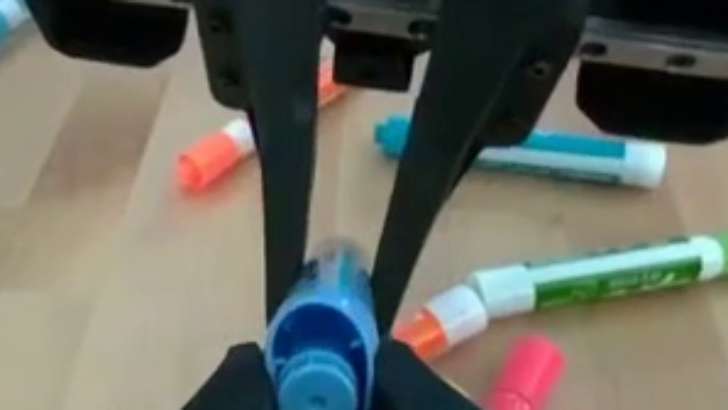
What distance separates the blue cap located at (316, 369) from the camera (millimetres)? 92 millimetres
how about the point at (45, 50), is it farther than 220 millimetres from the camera yes
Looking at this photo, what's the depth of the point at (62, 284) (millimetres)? 308 millimetres
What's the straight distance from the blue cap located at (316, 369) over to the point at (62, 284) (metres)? 0.246 metres
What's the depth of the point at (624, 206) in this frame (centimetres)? 34.8 centimetres
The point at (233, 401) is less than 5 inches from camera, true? yes
